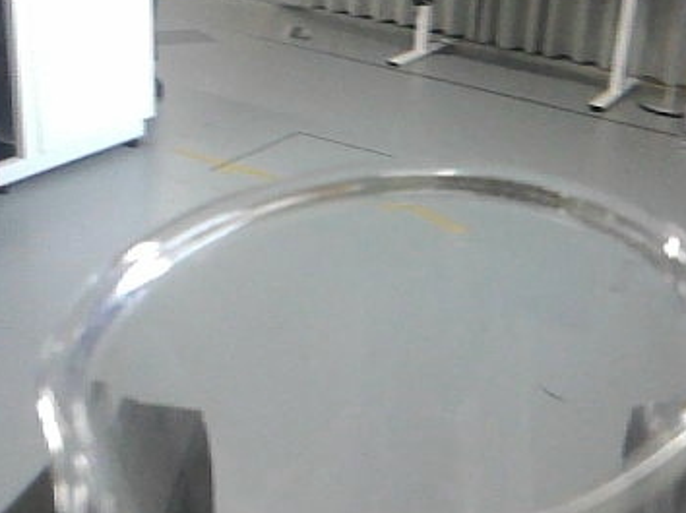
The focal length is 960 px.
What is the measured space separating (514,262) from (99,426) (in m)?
0.066

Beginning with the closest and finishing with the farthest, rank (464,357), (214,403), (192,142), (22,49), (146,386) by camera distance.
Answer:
(146,386), (464,357), (214,403), (22,49), (192,142)

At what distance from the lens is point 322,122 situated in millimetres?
3769

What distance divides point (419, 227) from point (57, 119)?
303.7 cm

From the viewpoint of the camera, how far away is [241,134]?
357.5 centimetres

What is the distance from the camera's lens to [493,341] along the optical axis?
0.685 ft

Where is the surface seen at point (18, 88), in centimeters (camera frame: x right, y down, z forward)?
(-94.1, -49.5, 287.5)

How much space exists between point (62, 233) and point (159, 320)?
2679 millimetres

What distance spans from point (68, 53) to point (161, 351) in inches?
118.79

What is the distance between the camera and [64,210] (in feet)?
9.318

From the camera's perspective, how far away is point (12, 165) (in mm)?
2946

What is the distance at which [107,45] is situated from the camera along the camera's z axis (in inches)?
122.41

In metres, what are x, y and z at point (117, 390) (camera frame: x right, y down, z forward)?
(-0.026, 0.015, 0.115)

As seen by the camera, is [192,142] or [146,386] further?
[192,142]

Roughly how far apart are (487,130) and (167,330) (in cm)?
381.3

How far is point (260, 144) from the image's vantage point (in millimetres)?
3503

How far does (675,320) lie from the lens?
0.111 meters

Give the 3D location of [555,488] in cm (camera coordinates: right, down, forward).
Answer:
(8.4, 9.2, 37.5)

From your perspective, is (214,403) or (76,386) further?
(214,403)

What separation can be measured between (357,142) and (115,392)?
350.0cm

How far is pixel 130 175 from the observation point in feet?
10.245

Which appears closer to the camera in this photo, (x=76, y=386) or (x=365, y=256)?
(x=76, y=386)

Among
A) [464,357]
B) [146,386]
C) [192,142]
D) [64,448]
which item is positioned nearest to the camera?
[64,448]
